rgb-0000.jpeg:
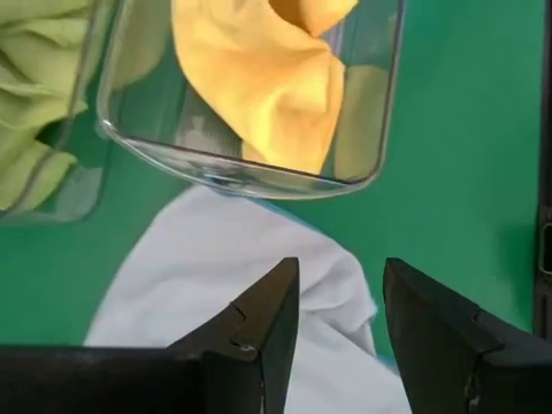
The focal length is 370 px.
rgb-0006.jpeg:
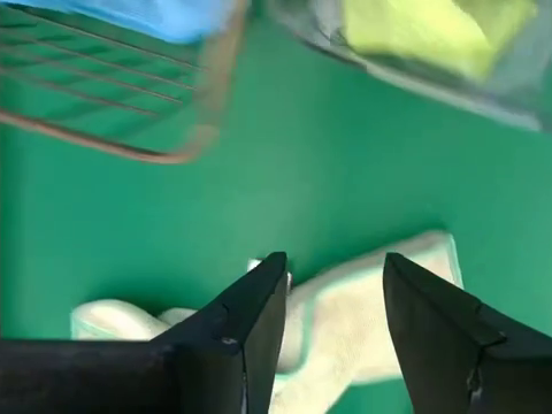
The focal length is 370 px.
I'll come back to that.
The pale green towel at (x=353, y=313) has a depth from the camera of 260 mm.
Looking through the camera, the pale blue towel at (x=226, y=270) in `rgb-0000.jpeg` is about 262 mm away.
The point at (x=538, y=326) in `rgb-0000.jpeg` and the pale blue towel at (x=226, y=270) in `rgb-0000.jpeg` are 272 mm apart.
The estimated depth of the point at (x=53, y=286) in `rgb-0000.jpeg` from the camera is 273 mm.
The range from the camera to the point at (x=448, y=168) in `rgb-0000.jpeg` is 315 mm.
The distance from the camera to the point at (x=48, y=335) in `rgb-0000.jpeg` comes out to 268 mm.
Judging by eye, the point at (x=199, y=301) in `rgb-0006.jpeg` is 299 mm from the camera.
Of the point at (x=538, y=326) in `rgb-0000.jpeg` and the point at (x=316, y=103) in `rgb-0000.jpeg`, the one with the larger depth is the point at (x=538, y=326) in `rgb-0000.jpeg`.
